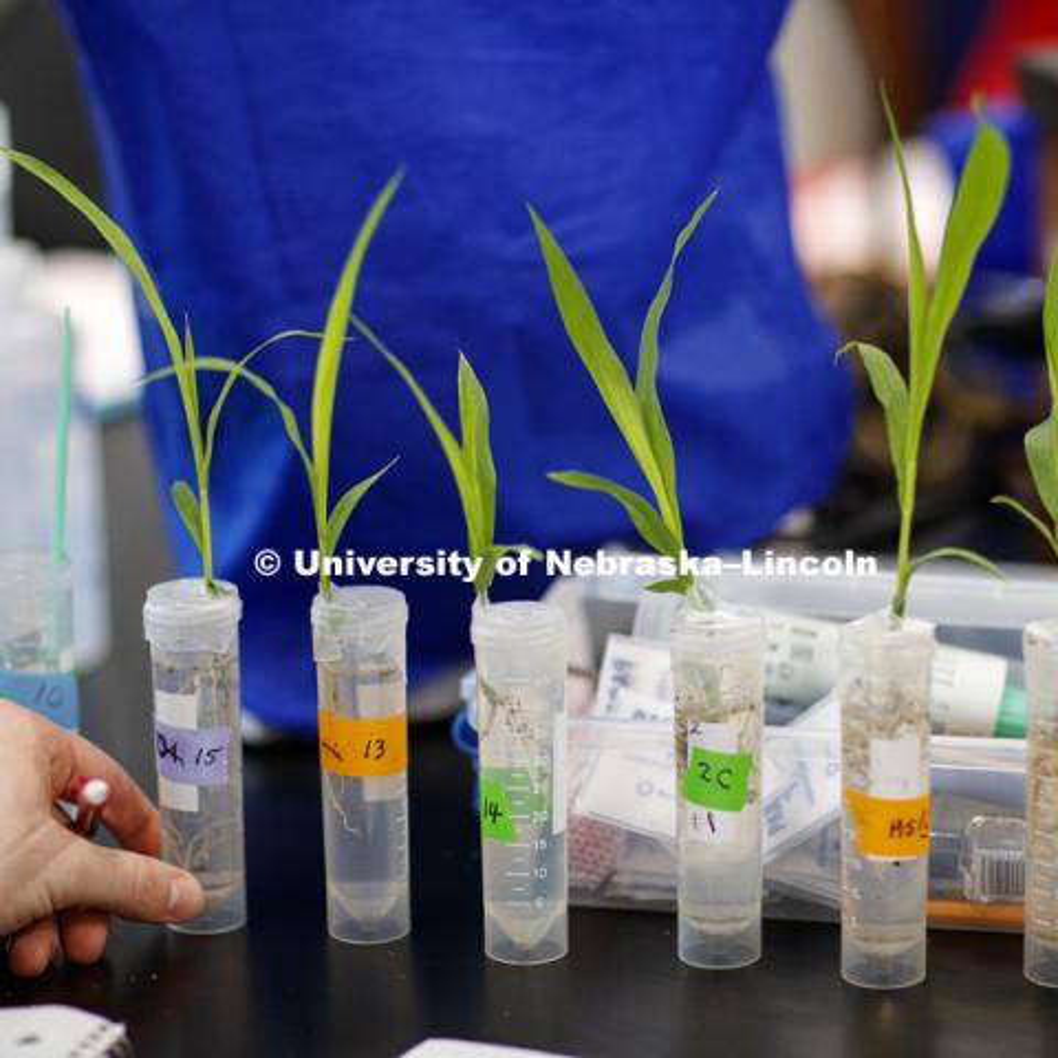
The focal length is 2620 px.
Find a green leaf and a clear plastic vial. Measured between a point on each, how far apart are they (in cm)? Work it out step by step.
Green leaf: at (338, 344), depth ≈ 81.7 cm
Clear plastic vial: at (884, 801), depth ≈ 80.0 cm
Offset in the image plane ≈ 21.9 cm
Depth offset = 81.7 - 80.0 = 1.7 cm
Total distance = √(offset in the image plane² + depth offset²) = √(21.9² + 1.7²) = 22.0 cm
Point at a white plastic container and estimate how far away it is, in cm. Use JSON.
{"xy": [521, 779], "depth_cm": 82.9}
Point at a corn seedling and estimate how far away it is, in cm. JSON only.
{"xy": [933, 327], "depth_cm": 78.2}
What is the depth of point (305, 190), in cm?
99.4
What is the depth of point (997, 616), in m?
0.98
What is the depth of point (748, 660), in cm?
81.3
